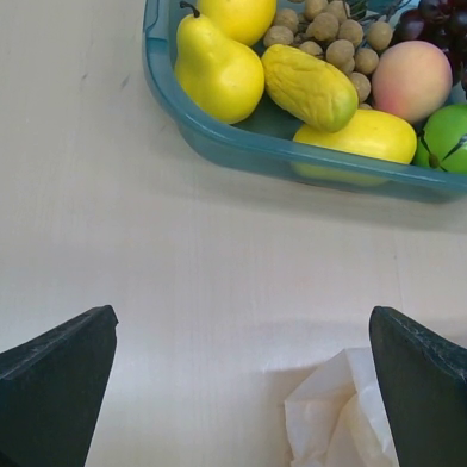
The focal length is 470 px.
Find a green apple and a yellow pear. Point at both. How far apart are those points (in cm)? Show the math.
Green apple: at (462, 141), depth ≈ 39.3 cm
Yellow pear: at (218, 72), depth ≈ 35.4 cm
Offset across the image ≈ 20.8 cm
Depth offset = 39.3 − 35.4 = 3.9 cm
Distance = √(offset across the image² + depth offset²) = √(20.8² + 3.9²) = 21.2 cm
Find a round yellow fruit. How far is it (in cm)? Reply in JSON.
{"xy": [378, 135], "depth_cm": 38.6}
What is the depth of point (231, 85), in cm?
35.9
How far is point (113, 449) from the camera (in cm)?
31.4
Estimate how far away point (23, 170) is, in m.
0.35
